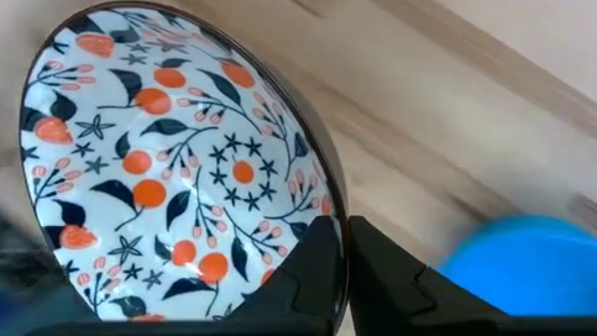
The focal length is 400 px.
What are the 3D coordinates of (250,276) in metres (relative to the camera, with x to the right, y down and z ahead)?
(-0.017, 0.038, 0.143)

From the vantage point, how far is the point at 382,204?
0.949 ft

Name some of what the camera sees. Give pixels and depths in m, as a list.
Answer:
- patterned bowl [169,159]: 0.150 m

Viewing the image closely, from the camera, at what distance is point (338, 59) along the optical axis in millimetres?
270

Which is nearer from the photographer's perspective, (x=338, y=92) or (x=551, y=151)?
(x=551, y=151)

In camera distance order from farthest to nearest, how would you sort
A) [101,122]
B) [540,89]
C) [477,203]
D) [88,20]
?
[477,203] → [540,89] → [101,122] → [88,20]

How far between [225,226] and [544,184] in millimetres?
201

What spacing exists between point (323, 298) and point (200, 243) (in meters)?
0.096

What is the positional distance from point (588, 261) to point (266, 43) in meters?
0.248

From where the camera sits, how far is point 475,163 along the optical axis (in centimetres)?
25.4

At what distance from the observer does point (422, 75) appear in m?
0.252

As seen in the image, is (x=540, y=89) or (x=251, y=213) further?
(x=540, y=89)

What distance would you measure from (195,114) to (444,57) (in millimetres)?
169

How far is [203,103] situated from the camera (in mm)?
137

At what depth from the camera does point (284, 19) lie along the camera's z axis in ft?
0.911

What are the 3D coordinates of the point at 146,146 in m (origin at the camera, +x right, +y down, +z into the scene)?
(-0.056, -0.008, 0.150)

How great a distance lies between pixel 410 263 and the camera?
76mm

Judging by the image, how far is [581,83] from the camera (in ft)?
0.714
